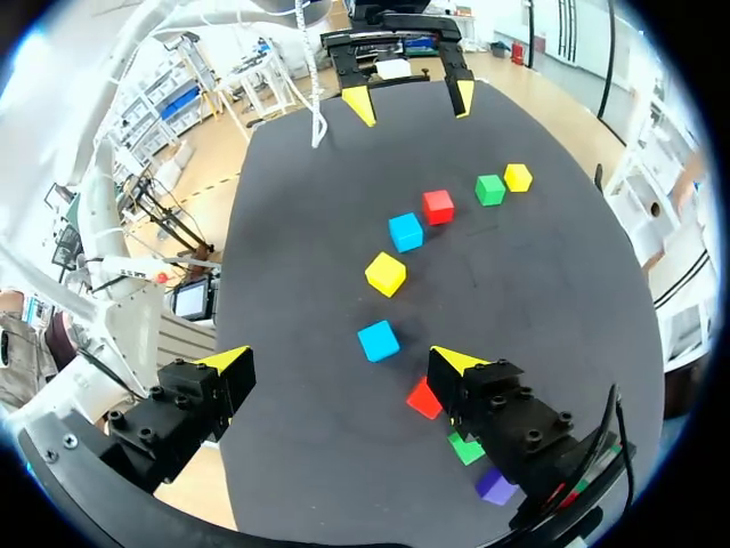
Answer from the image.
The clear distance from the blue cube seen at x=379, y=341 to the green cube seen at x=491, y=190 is 8in.
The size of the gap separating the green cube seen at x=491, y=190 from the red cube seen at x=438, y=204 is 2in.
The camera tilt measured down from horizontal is 63 deg.
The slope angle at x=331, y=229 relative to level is 0 deg.
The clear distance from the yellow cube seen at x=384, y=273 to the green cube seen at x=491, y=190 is 6in.
